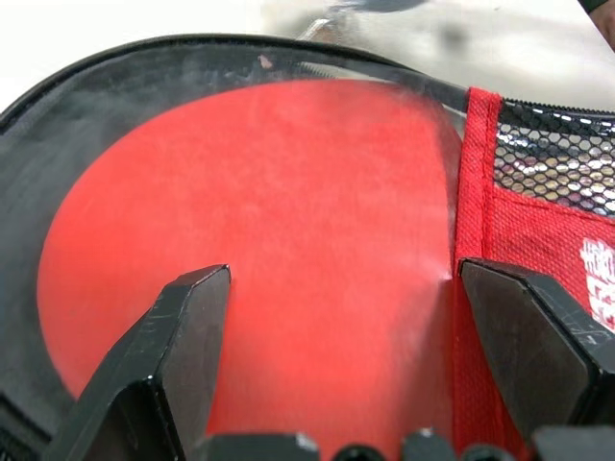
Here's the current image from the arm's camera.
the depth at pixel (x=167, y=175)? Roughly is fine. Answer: 5 inches
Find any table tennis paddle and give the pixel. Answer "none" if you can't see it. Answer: (x=259, y=250)
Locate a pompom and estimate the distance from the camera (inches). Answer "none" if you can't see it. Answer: none
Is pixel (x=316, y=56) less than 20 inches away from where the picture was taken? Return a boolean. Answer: true
